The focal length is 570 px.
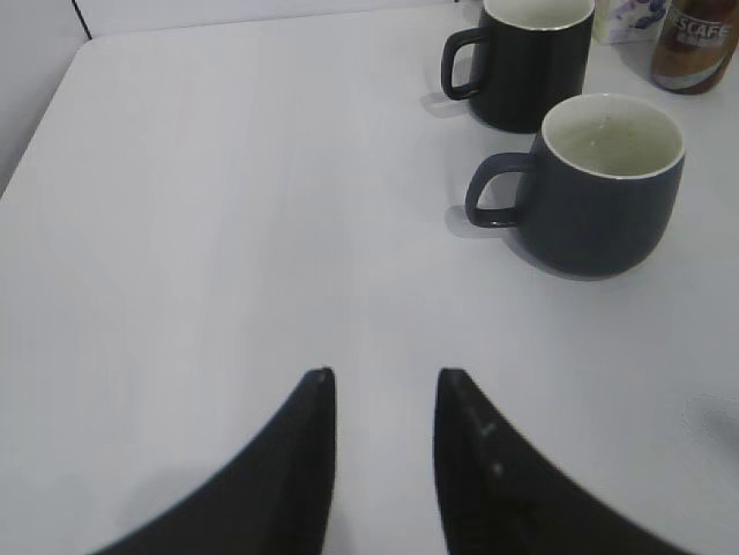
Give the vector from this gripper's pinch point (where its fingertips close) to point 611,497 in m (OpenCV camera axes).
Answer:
(0.111, 0.081, 0.148)

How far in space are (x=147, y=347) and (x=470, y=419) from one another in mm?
290

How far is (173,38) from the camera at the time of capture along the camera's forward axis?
593 mm

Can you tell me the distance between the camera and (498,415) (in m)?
0.096

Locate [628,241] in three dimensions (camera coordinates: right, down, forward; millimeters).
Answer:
(144, -9, 319)

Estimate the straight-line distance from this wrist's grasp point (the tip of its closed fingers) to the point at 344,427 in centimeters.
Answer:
18.9

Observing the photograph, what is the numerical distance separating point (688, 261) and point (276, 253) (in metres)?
0.265

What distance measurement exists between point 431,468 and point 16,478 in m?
0.211

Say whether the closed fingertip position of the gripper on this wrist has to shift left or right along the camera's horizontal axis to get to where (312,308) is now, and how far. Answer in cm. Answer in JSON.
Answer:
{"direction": "left", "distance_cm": 3.8}

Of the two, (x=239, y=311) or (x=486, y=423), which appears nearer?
(x=486, y=423)

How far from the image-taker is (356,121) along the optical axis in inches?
18.93

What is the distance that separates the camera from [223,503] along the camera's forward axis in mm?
71

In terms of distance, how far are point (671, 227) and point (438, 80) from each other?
23.9 cm

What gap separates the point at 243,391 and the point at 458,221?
184 mm

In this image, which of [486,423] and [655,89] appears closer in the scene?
[486,423]

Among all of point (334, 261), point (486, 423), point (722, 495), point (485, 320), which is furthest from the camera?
point (334, 261)

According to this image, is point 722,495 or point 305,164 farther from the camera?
point 305,164

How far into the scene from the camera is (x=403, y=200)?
1.356 feet

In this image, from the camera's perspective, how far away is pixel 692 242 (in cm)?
37.0

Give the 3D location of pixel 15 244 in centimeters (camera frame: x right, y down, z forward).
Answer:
(-25.0, -0.9, 40.5)

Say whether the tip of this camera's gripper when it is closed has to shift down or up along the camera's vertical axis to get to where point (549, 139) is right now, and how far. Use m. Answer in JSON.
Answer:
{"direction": "up", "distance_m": 0.102}

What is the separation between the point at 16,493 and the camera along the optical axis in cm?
28.7

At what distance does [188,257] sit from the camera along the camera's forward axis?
1.270ft

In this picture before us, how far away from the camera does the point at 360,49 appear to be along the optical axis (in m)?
0.560

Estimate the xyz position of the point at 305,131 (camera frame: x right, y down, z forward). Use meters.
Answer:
(-0.054, -0.105, 0.476)

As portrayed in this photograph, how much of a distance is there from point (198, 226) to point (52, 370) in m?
0.130

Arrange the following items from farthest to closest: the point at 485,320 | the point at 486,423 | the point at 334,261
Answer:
the point at 334,261 > the point at 485,320 > the point at 486,423
